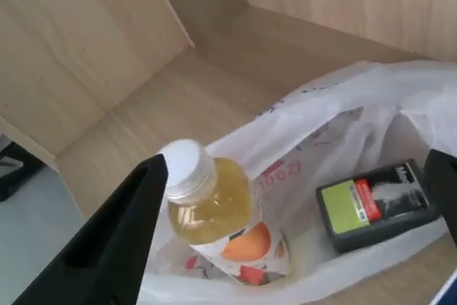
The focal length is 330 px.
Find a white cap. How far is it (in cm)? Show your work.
Position in the image: (189, 160)
Opposite edges: (184, 140), (193, 202)
Size in pixels = √((193 − 184)² + (202 − 140)²) = 63 px
Real size ≈ 4.4 cm
Depth = focal length × real size / size in pixels = 330 × 4.4 / 63 = 23.0 cm
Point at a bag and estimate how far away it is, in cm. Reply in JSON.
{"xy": [365, 119], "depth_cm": 35.7}
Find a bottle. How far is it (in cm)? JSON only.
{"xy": [218, 221], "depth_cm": 23.6}
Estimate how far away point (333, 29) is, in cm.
51.6
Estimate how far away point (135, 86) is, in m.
0.595
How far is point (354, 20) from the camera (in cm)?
46.4
